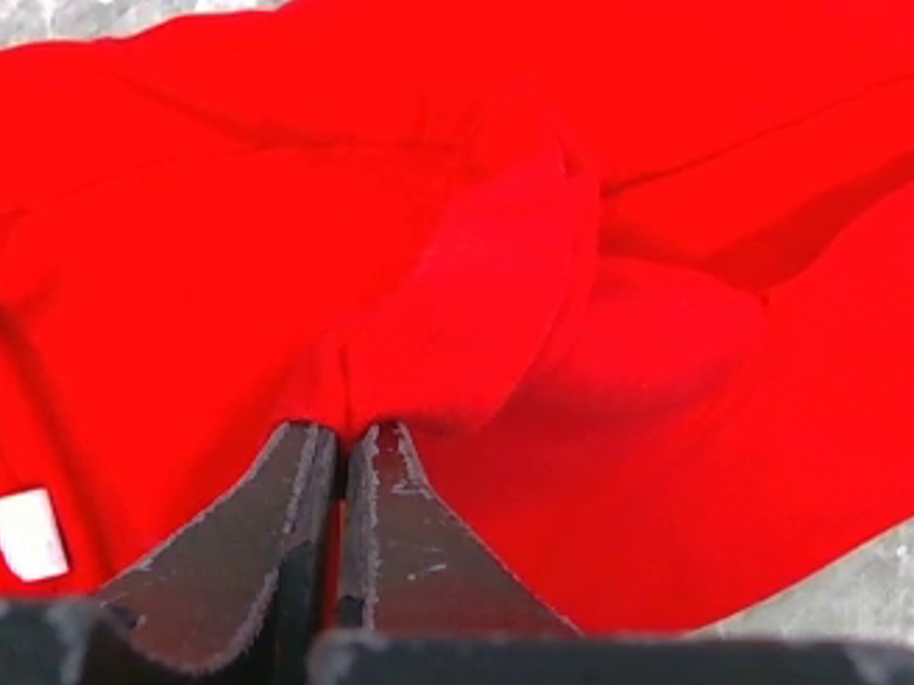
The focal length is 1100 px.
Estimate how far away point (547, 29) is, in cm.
37.6
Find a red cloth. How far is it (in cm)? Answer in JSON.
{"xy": [745, 187], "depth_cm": 38.3}
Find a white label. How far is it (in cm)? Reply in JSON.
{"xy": [26, 527], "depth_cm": 31.8}
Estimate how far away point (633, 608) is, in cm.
34.3
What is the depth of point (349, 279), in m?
0.351
